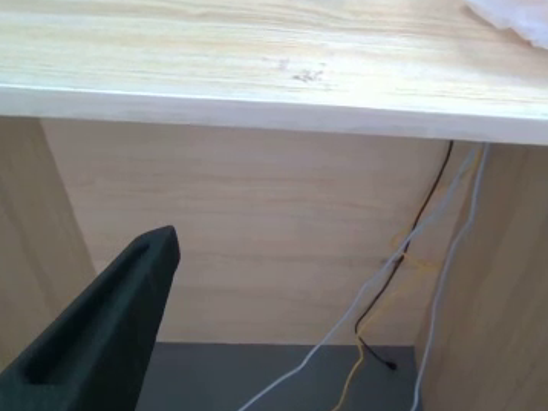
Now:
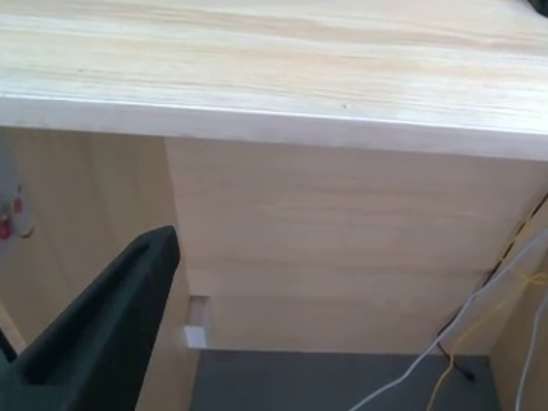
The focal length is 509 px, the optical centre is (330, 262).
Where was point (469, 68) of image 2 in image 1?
[165, 37]
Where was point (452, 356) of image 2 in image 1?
[373, 347]
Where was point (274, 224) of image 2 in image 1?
[168, 213]
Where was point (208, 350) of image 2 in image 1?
hidden
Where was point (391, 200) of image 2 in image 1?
[279, 187]
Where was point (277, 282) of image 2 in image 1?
[184, 272]
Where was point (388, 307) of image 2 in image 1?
[300, 297]
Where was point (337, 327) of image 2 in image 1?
[253, 317]
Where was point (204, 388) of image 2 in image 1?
hidden
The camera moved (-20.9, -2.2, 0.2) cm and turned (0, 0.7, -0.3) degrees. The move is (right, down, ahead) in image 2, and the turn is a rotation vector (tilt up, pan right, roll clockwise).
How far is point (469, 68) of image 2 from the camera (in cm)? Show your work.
In image 1: (165, 37)
Lens distortion: small
Corrected for the turn = (165, 37) rotated by (0, -0.7, 0.3) degrees = (159, 35)
Parallax in x = 159 - 469 = -310 px
Pixels from centre = 159 - 330 = -171 px
Depth = (focal length * move right - pixels from centre * move ahead) / parallax = (509 * (-20.9) - (-171) * 0.2) / (-310) = (-10638.1 - (-34.2)) / (-310) = -10603.9 / (-310) = 34.2 cm
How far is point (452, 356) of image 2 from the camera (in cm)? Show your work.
In image 1: (373, 347)
Lens distortion: small
Corrected for the turn = (373, 347) rotated by (0, -0.7, 0.3) degrees = (366, 347)
Parallax in x = 366 - 452 = -86 px
Pixels from centre = 366 - 330 = 36 px
Depth = (focal length * move right - pixels from centre * move ahead) / parallax = (509 * (-20.9) - 36 * 0.2) / (-86) = (-10638.1 - 7.2) / (-86) = -10645.3 / (-86) = 123.8 cm
